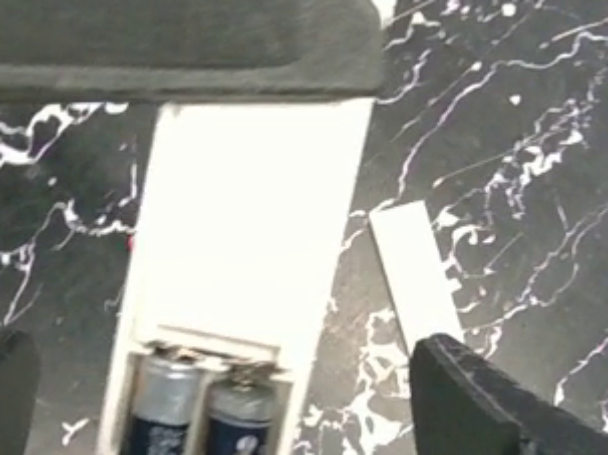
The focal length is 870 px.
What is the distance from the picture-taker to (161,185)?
12.2 centimetres

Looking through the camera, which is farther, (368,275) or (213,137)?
(368,275)

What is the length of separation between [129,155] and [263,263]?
33.1 cm

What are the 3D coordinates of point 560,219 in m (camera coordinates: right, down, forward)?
(0.133, -0.004, 0.459)

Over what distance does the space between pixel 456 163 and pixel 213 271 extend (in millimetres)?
348

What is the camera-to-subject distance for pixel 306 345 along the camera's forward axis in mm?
127

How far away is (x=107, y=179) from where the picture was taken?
44.0 centimetres

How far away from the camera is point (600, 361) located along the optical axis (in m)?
0.453

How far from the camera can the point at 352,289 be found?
445 mm

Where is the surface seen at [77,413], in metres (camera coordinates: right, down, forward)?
(-0.113, 0.093, 0.424)

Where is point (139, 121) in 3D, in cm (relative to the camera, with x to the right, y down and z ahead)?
(-8.5, -5.4, 44.5)

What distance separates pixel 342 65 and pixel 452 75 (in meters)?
0.357

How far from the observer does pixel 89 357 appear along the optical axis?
42.8cm

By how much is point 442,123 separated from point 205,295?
0.351m

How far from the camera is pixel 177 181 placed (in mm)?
122

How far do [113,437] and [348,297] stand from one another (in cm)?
32.0

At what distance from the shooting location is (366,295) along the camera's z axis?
44.5 cm

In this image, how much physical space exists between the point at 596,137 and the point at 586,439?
397mm

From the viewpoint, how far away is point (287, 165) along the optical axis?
123 millimetres
